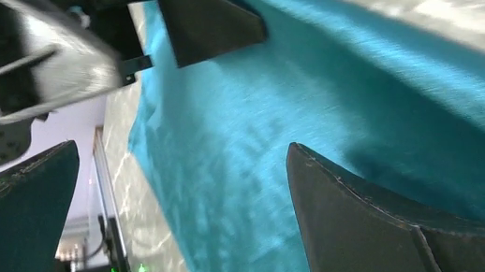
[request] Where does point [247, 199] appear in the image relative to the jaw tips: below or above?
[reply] In the image, point [247, 199] is below the jaw tips.
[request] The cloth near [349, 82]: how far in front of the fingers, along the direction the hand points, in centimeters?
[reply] Something like 2.0 centimeters.
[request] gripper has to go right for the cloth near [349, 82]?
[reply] yes
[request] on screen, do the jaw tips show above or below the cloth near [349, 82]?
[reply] The jaw tips appear below the cloth near [349, 82] in the picture.
